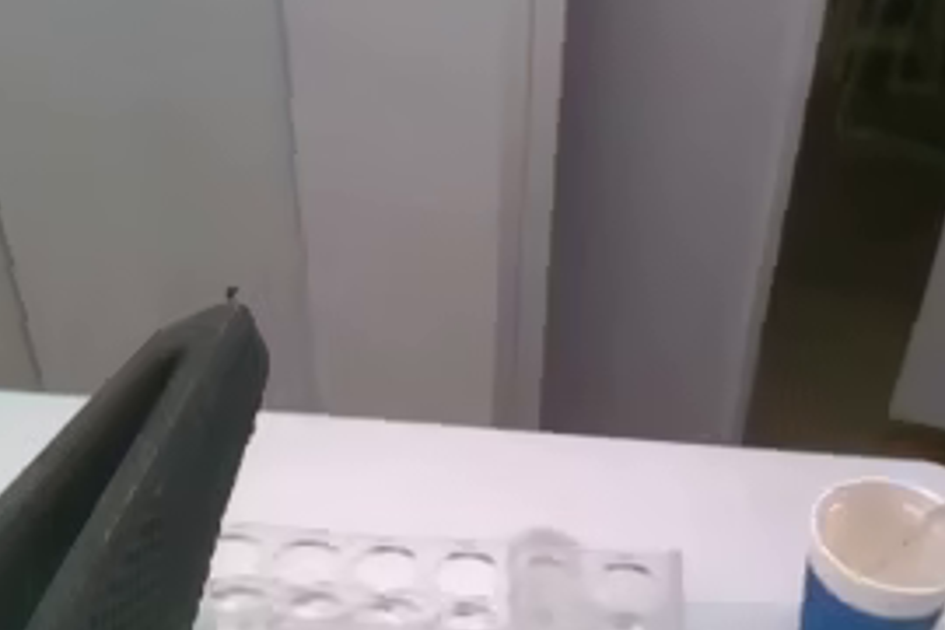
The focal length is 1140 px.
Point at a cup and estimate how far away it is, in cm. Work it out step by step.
Location: (901, 544)
Opposite edges: (810, 554), (936, 616)
Apparent size = √((936 − 810)² + (616 − 554)²) = 140 px
Real size ≈ 6.4 cm
Depth = focal length × real size / apparent size = 1140 × 6.4 / 140 = 52.1 cm
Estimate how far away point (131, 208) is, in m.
1.432
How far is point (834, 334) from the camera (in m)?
2.068
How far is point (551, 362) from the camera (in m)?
1.548
